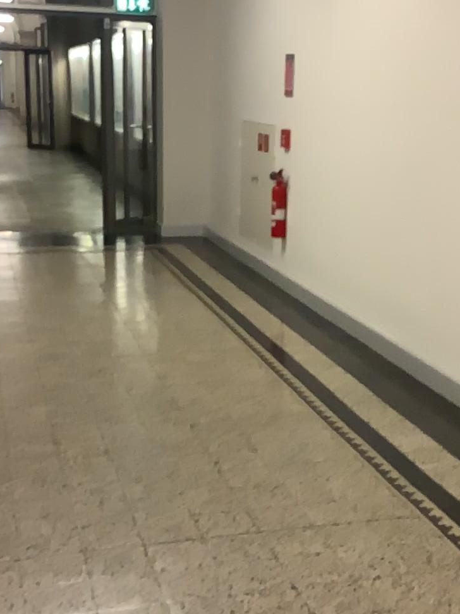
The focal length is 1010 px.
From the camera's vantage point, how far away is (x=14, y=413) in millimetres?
4687

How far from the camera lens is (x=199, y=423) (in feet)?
15.0

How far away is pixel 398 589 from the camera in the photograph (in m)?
3.11

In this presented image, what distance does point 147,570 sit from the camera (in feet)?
10.5

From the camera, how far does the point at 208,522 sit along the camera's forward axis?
3.57 meters

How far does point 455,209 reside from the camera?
4.91 meters

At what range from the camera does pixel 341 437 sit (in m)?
4.42
